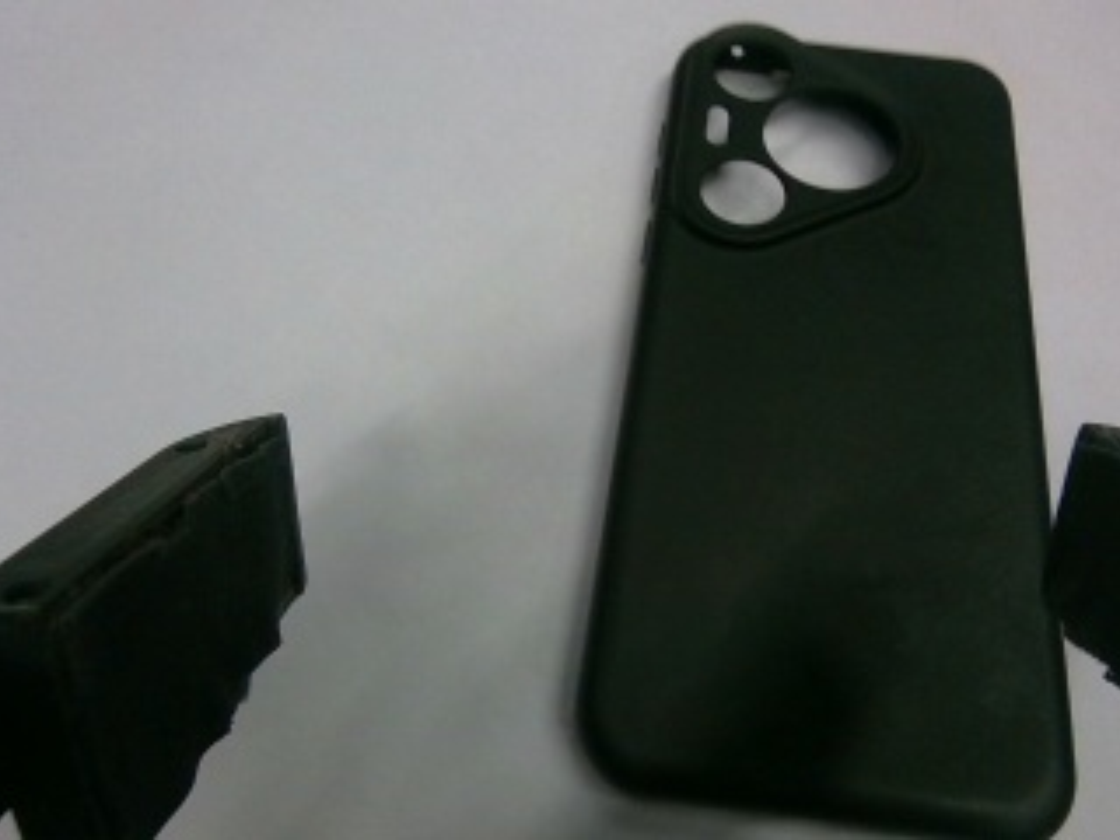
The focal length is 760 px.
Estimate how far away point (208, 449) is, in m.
0.08
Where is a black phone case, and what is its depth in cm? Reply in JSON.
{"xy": [827, 666], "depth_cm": 12.2}
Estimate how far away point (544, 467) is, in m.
0.15
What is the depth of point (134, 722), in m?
0.06
